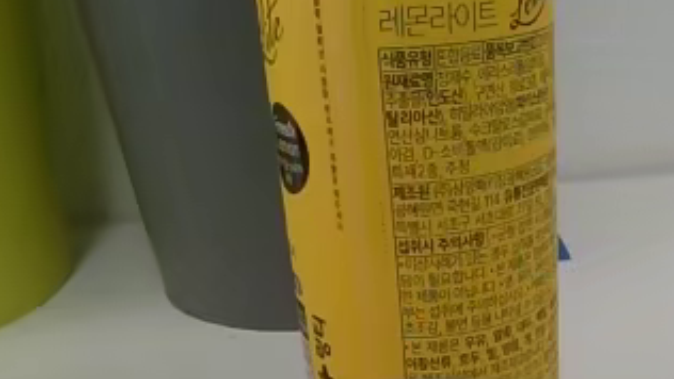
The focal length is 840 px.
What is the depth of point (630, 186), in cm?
50.3
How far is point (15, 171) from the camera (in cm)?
37.5
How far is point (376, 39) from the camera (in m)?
0.152
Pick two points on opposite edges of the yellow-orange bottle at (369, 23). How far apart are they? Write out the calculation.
Actual size ~ 5.7 cm
Edge pixels: (261, 25), (551, 20)
Size in pixels = sqrt((551 - 261)**2 + (25 - 20)**2) = 290 px
